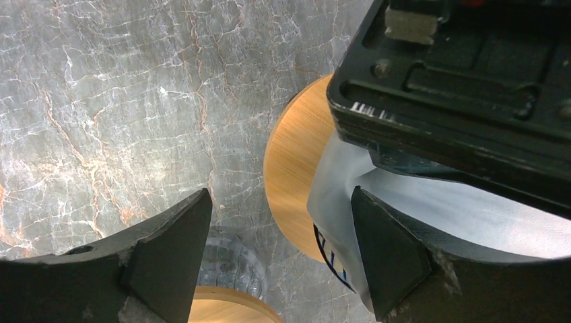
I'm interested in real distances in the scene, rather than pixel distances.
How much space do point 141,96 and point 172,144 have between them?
0.042 metres

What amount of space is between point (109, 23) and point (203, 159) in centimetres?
11.9

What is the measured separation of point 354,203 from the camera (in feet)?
0.475

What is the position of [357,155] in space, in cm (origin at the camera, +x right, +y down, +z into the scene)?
(3.5, -0.3, 13.8)

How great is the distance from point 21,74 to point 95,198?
0.101m

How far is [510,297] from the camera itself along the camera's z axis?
50mm

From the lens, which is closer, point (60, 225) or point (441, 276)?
point (441, 276)

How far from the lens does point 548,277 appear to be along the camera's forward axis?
4.3 cm

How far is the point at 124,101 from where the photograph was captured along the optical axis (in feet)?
0.721

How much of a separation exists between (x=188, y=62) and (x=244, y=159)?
0.285 ft

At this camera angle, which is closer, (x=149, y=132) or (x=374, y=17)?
(x=374, y=17)

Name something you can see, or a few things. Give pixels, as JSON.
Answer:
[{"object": "filter", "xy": [337, 202]}]

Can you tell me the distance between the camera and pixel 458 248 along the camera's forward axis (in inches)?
2.94

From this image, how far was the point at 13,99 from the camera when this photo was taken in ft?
0.675

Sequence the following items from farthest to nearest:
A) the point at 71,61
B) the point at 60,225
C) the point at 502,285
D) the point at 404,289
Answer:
the point at 60,225
the point at 71,61
the point at 404,289
the point at 502,285

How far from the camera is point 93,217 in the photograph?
23.4cm

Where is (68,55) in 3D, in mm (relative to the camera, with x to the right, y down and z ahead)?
(-154, -77, 206)

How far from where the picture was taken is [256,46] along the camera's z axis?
229 mm
